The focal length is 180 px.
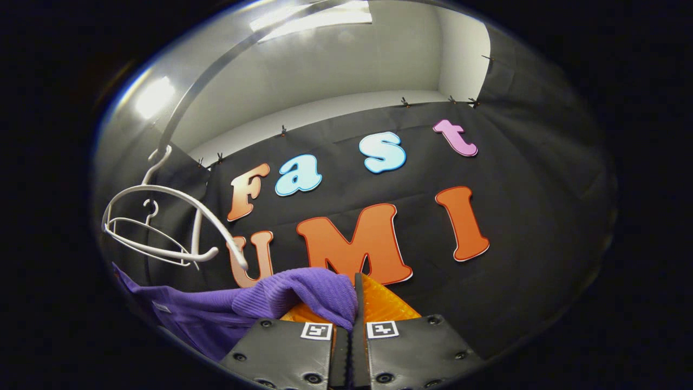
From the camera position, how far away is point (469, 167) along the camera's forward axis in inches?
25.12

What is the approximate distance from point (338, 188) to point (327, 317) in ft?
2.21

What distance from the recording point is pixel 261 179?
873 mm

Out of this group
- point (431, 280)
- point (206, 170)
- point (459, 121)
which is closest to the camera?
point (431, 280)

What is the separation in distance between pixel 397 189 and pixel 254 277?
2.502 feet

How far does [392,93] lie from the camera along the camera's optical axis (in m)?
1.70

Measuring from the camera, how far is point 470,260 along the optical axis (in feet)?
1.61

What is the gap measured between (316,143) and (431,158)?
596mm

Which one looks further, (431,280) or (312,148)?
(312,148)

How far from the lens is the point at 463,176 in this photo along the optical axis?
24.75 inches

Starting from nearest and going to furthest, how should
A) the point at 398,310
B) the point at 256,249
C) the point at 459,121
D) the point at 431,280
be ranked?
1. the point at 398,310
2. the point at 431,280
3. the point at 256,249
4. the point at 459,121

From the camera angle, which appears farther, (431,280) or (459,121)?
(459,121)

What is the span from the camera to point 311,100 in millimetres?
1803

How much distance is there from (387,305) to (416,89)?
2.58 metres

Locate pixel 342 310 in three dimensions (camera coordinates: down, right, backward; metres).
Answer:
(0.071, -0.003, -0.079)

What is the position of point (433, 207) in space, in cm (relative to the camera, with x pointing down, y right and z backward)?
(3.4, 32.9, -61.0)

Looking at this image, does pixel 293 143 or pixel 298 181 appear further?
pixel 293 143

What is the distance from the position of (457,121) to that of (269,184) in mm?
1131

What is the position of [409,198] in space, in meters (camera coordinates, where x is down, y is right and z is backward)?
(-0.004, 0.241, -0.645)

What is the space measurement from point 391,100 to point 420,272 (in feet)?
6.30

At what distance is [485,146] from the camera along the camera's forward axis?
0.66m

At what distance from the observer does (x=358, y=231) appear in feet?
2.08

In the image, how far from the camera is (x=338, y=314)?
78 millimetres
